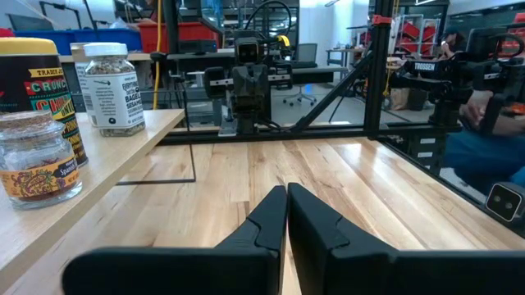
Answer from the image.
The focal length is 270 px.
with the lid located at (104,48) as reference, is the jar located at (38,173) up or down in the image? Down
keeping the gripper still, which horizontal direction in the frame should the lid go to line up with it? Right
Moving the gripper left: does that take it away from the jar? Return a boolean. False
